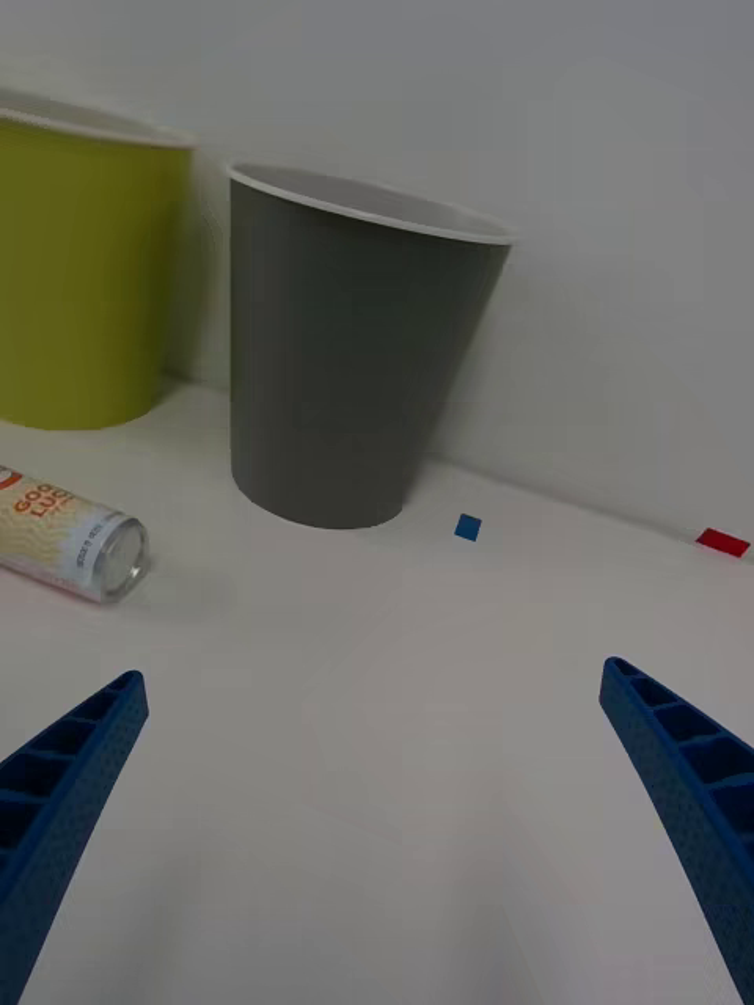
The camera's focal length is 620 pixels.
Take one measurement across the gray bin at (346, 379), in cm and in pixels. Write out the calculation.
Real size ≈ 28.4 cm
Opposite edges: (293, 520), (376, 185)
Size in pixels = sqrt((376 - 293)^2 + (520 - 185)^2) = 345 px
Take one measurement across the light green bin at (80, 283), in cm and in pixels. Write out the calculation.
Real size ≈ 27.7 cm
Opposite edges: (96, 110), (96, 427)
Size in pixels = 427 - 110 = 317 px
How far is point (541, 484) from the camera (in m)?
0.615
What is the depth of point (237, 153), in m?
0.527
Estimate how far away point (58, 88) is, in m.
0.539
